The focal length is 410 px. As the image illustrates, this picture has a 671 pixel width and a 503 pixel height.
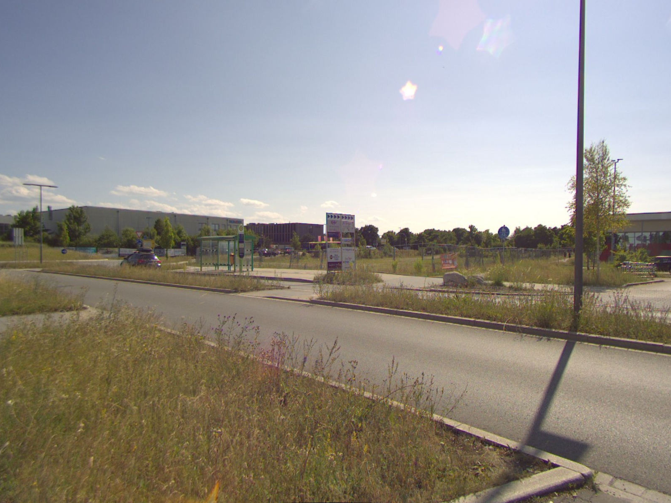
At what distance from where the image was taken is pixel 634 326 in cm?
696

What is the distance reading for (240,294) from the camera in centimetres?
1322

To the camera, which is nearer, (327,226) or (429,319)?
(429,319)

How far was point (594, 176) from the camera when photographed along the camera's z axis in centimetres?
2056

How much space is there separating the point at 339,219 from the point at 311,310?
12.6m

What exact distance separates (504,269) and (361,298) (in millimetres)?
12077

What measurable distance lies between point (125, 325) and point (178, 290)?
27.3 ft

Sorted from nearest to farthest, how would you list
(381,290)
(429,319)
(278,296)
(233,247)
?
(429,319) → (381,290) → (278,296) → (233,247)

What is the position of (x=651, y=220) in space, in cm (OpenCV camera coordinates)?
(4133, -394, 5434)

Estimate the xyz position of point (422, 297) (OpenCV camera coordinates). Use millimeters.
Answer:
(2123, 1095, 10123)

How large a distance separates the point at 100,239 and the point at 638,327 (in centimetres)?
8826

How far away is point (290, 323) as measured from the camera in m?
8.60

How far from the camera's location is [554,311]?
7.78 meters

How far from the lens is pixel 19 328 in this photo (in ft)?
20.4

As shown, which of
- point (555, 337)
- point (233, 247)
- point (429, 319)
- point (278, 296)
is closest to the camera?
point (555, 337)

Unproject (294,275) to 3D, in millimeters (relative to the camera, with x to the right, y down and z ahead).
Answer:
(-2207, 1222, 22251)

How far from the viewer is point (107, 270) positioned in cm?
2385

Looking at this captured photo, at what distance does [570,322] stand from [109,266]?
24807 millimetres

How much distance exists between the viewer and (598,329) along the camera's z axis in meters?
7.00

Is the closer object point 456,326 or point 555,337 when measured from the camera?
point 555,337

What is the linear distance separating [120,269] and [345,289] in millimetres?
16209

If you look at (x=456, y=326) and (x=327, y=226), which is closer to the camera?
(x=456, y=326)

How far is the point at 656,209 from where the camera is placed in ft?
165
